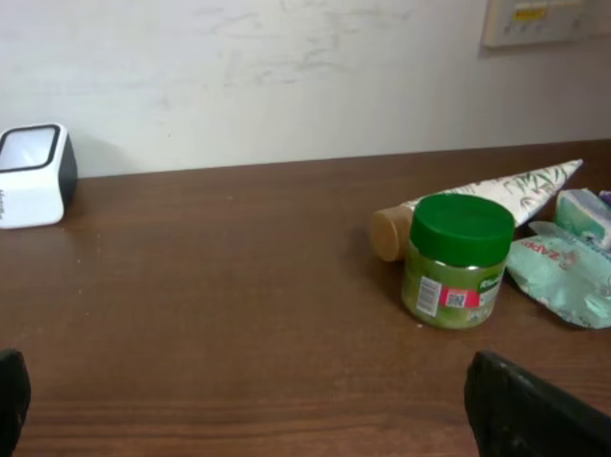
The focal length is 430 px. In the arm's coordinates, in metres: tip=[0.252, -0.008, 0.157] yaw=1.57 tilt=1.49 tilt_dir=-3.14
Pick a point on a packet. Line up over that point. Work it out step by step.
Packet: pixel (596, 291)
Going straight down, the gripper lands: below the picture
Offset right in the picture ≈ 0.237 m
Offset up in the picture ≈ 0.170 m
Picture right, in the arm's axes = (cos(yaw), sin(yaw)) = (cos(1.57), sin(1.57)) = (0.001, 1.000)
Picture up, in the arm's axes = (-sin(yaw), cos(yaw)) = (-1.000, 0.001)
Move = offset right × picture right + offset up × picture up = 0.237 × (0.001, 1.000) + 0.170 × (-1.000, 0.001) = (-0.170, 0.237) m
New position = tip + move = (0.252, -0.008) + (-0.170, 0.237) = (0.082, 0.229) m
Distance to move = √((-0.170)² + 0.237²) = 0.292 m
Lined up already (within 0.02 m)? 0.292 ≥ 0.02, so no
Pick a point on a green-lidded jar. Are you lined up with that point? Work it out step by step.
Green-lidded jar: pixel (463, 225)
Going straight down, the gripper lands: below the picture
Offset right in the picture ≈ 0.145 m
Offset up in the picture ≈ 0.189 m
Picture right, in the arm's axes = (cos(yaw), sin(yaw)) = (cos(1.57), sin(1.57)) = (0.001, 1.000)
Picture up, in the arm's axes = (-sin(yaw), cos(yaw)) = (-1.000, 0.001)
Move = offset right × picture right + offset up × picture up = 0.145 × (0.001, 1.000) + 0.189 × (-1.000, 0.001) = (-0.189, 0.145) m
New position = tip + move = (0.252, -0.008) + (-0.189, 0.145) = (0.063, 0.137) m
Distance to move = √((-0.189)² + 0.145²) = 0.238 m
Lined up (within 0.02 m)? 0.238 ≥ 0.02, so no
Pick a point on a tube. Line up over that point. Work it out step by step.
Tube: pixel (522, 191)
Going straight down, the gripper lands: below the picture
Offset right in the picture ≈ 0.258 m
Offset up in the picture ≈ 0.306 m
Picture right, in the arm's axes = (cos(yaw), sin(yaw)) = (cos(1.57), sin(1.57)) = (0.001, 1.000)
Picture up, in the arm's axes = (-sin(yaw), cos(yaw)) = (-1.000, 0.001)
Move = offset right × picture right + offset up × picture up = 0.258 × (0.001, 1.000) + 0.306 × (-1.000, 0.001) = (-0.306, 0.258) m
New position = tip + move = (0.252, -0.008) + (-0.306, 0.258) = (-0.054, 0.250) m
Distance to move = √((-0.306)² + 0.258²) = 0.400 m
Lined up already (within 0.02 m)? 0.400 ≥ 0.02, so no
